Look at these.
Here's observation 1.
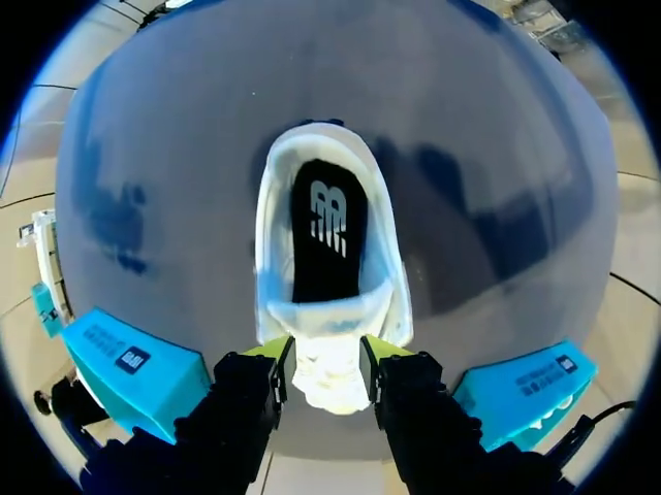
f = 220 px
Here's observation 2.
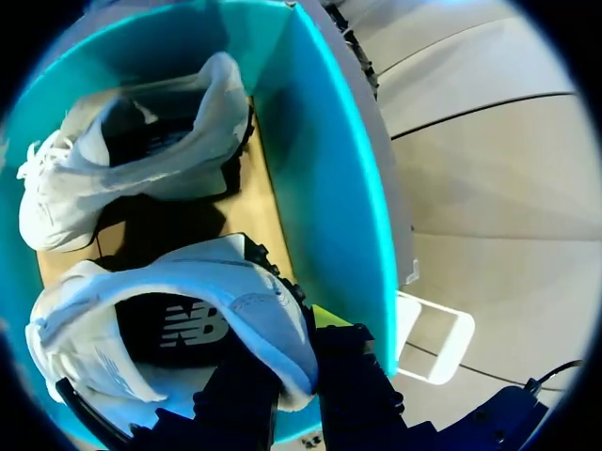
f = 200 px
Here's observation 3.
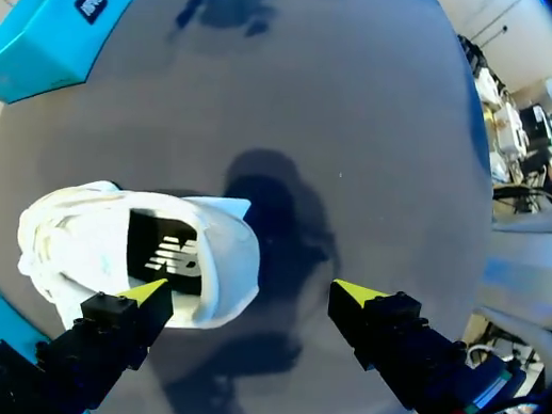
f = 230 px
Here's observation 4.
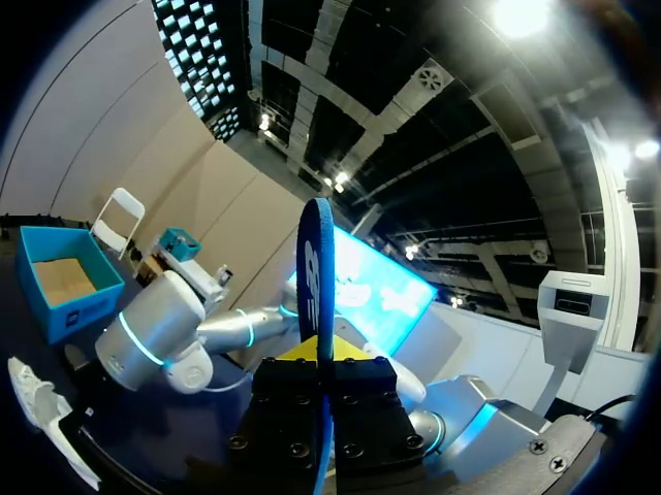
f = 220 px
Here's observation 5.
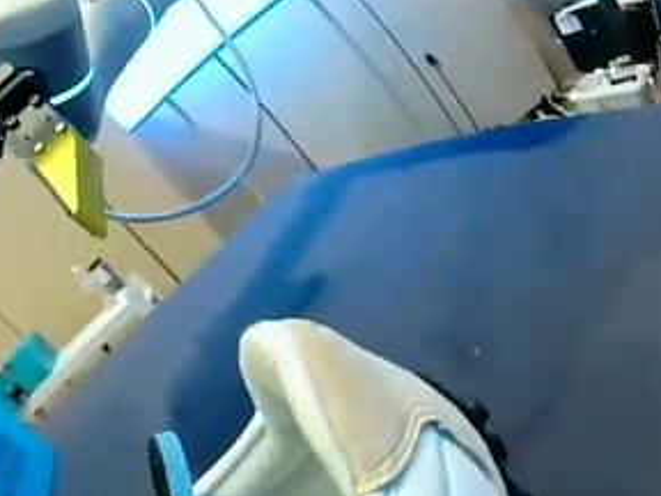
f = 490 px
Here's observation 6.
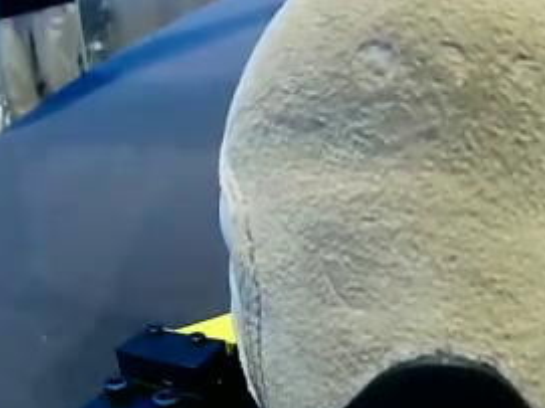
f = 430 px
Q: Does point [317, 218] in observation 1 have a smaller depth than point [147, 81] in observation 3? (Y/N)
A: Y
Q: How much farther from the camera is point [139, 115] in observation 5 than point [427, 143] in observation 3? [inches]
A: 57
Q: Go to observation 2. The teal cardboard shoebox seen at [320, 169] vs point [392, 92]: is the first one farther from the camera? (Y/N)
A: N
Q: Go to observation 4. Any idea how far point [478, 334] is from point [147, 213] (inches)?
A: 165
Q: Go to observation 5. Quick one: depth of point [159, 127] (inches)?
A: 76
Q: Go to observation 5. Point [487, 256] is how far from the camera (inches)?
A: 13
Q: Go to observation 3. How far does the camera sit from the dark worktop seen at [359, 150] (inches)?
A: 9
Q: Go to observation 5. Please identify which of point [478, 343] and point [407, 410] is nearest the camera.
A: point [407, 410]
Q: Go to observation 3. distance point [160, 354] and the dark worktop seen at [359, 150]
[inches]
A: 13
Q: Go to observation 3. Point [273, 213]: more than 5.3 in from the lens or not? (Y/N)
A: Y
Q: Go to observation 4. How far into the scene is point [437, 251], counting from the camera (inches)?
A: 289
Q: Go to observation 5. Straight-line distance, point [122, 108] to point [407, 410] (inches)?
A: 72
